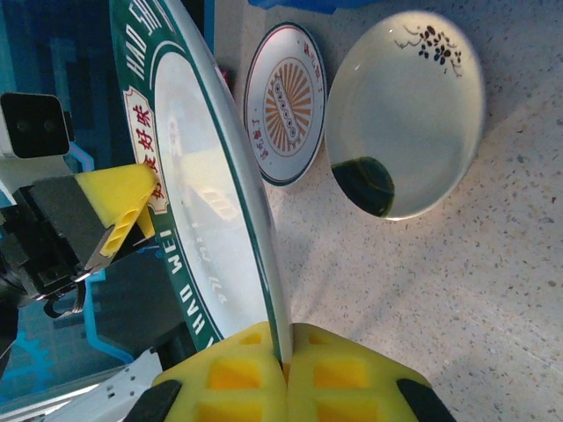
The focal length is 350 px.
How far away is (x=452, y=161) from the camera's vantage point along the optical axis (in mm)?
238

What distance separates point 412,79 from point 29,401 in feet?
2.851

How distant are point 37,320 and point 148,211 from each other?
0.599 meters

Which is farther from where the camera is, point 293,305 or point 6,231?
point 293,305

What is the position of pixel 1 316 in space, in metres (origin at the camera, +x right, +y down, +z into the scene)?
(-0.222, 0.080, 0.268)

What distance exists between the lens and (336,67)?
0.332 meters

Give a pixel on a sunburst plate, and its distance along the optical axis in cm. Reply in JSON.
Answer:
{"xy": [285, 102], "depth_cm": 40.3}

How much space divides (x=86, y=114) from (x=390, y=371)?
66.4 cm

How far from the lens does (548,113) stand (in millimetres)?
189

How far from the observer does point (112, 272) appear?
69.7cm

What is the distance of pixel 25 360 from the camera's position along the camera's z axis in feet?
2.173

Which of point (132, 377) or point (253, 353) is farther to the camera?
point (132, 377)

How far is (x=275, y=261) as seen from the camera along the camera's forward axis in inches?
2.69

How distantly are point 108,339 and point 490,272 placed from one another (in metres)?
0.760

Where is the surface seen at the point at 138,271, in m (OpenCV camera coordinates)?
(-0.304, 0.120, 0.723)

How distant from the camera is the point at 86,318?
69.7 cm

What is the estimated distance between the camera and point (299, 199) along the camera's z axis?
0.409 metres
